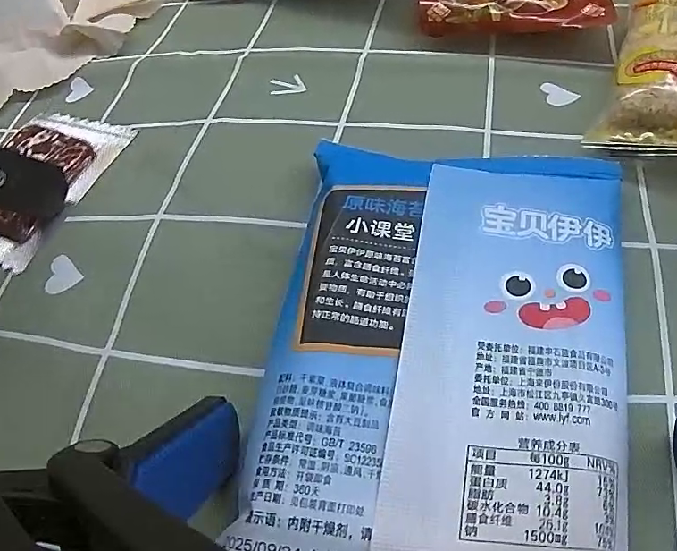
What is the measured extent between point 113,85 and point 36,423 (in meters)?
0.154

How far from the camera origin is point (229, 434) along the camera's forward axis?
0.475 feet

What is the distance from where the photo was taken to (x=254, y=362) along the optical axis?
0.172 metres

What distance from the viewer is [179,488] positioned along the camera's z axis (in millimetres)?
114

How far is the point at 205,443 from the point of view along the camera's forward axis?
0.133 meters

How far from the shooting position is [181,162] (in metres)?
0.224

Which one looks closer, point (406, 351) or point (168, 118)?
point (406, 351)

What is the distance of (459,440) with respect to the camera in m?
0.135

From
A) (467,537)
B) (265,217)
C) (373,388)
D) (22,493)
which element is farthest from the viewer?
(265,217)

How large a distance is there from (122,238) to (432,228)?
0.100 meters

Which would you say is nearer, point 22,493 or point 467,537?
point 22,493

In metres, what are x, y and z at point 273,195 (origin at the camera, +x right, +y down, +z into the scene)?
(-0.021, -0.025, 0.208)

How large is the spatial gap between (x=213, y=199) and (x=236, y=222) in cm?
1.4

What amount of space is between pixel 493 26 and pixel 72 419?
0.667 feet

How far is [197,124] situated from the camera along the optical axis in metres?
0.237

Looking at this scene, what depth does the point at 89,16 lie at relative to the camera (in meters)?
0.299

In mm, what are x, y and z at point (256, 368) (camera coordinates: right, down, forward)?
(-21, 24, 171)

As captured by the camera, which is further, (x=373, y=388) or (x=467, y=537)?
(x=373, y=388)

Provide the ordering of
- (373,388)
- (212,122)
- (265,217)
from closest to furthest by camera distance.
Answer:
(373,388) → (265,217) → (212,122)

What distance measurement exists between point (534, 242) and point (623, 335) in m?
0.033

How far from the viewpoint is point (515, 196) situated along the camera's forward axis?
17.4 cm

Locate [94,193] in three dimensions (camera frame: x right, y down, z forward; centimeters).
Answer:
(-8.6, -2.7, 22.0)
